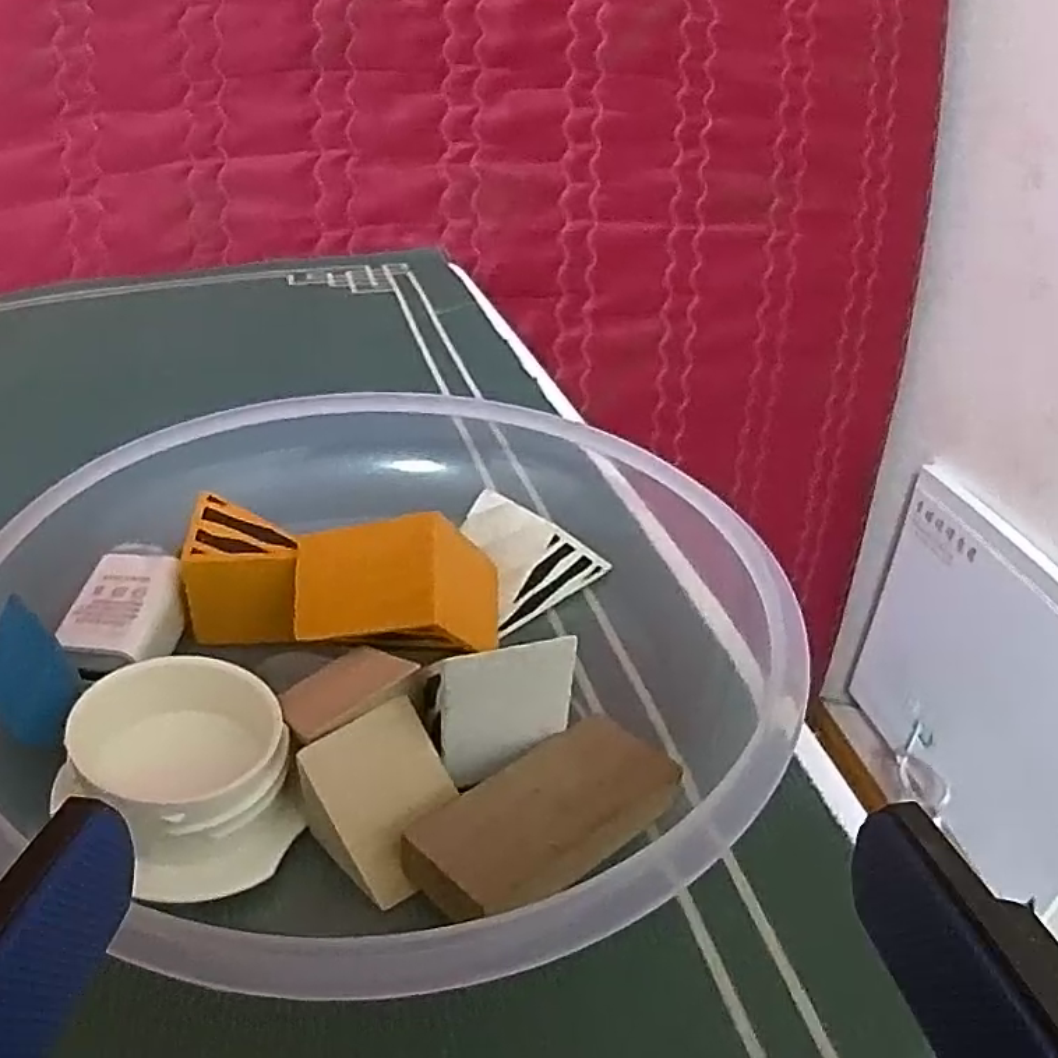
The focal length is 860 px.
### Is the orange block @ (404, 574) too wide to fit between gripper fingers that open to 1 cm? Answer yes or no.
Yes.

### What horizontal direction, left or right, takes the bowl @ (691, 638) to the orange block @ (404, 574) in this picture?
Left.

